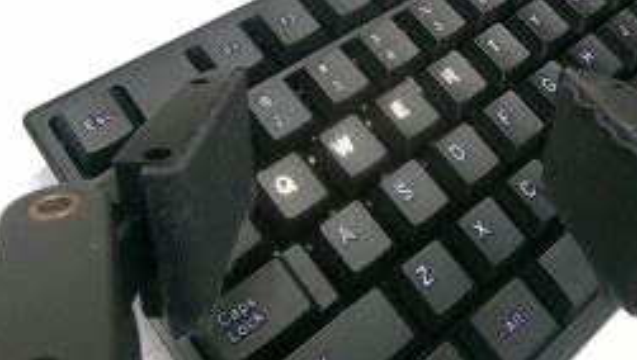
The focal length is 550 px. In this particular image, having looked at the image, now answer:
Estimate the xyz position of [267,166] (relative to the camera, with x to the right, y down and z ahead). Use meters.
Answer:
(-0.012, -0.004, 0.141)

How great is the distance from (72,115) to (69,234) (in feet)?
0.242

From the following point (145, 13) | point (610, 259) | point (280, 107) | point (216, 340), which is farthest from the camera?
point (145, 13)

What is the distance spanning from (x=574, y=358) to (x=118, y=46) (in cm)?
15.6

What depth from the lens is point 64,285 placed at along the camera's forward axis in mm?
64

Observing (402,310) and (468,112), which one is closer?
(402,310)

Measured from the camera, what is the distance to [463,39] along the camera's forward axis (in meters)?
0.161

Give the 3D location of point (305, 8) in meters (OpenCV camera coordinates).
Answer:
(-0.003, -0.051, 0.163)

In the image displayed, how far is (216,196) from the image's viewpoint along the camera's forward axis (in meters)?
0.092

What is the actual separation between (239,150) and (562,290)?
0.085m

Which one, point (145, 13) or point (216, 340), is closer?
point (216, 340)

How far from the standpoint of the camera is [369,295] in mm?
126

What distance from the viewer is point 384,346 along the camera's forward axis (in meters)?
0.122

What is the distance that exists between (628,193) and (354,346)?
0.071 metres

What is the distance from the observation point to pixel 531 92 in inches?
6.00

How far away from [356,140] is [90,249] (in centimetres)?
8.2

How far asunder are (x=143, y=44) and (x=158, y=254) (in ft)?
0.349

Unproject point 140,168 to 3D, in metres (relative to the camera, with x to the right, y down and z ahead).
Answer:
(-0.024, -0.002, 0.077)

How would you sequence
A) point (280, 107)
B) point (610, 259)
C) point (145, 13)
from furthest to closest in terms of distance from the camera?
point (145, 13) > point (280, 107) > point (610, 259)

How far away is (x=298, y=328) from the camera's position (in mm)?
124

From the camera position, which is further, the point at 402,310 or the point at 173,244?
the point at 402,310

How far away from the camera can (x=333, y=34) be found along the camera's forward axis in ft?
0.519

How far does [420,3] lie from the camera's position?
0.160 m
